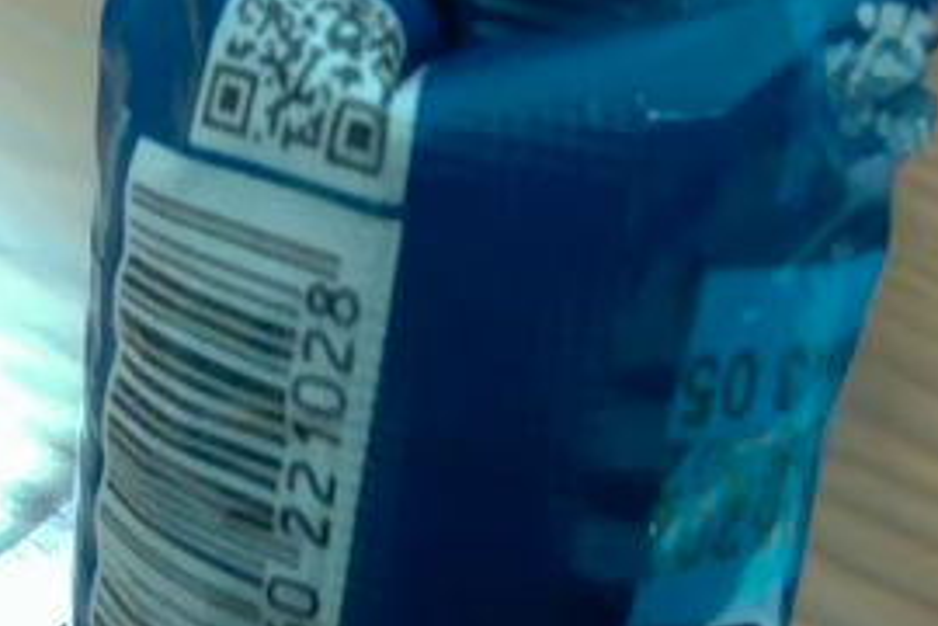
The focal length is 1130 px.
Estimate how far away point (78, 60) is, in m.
0.195
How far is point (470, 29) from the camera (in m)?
0.062
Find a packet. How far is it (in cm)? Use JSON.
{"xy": [502, 158], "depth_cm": 5.4}
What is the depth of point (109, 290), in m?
0.066
